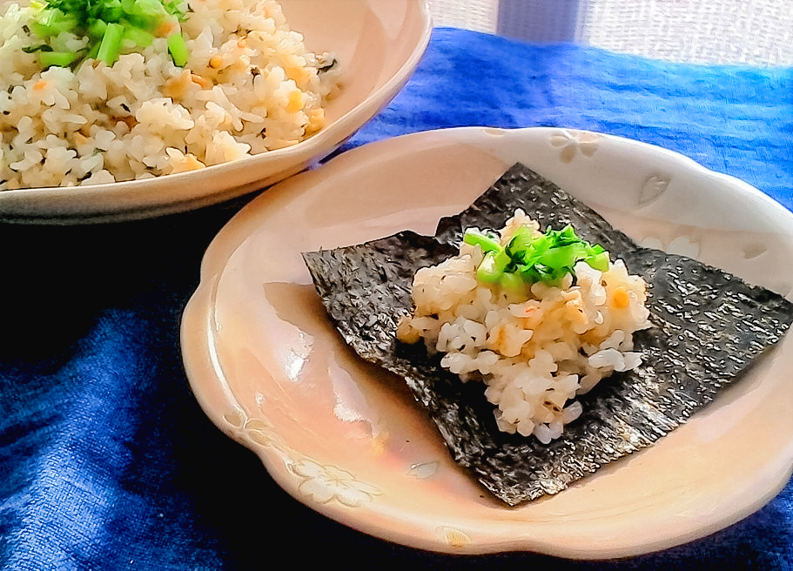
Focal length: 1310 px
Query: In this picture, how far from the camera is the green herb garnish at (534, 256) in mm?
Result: 376 millimeters
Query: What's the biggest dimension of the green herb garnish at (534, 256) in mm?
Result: 41 millimeters
